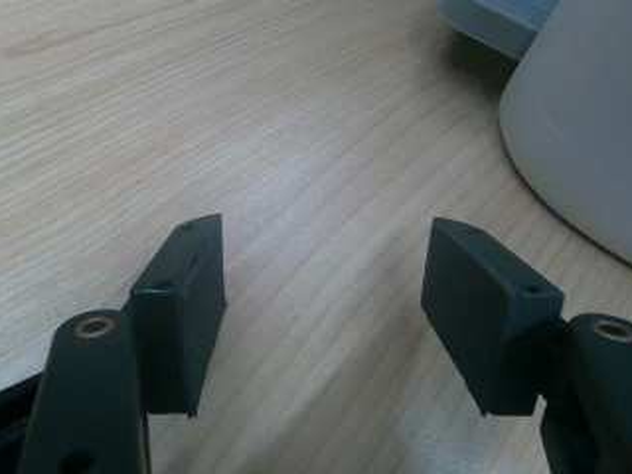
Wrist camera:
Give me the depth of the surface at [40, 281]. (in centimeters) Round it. That's 10 cm.
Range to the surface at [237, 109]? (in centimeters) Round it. Maybe 14 cm.
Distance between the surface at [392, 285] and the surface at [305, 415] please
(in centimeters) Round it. Straight line: 4 cm.
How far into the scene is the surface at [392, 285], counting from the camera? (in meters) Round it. That's 0.12 m.
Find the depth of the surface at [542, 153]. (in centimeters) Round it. Approximately 13 cm.
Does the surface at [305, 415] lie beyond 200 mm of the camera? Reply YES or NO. NO
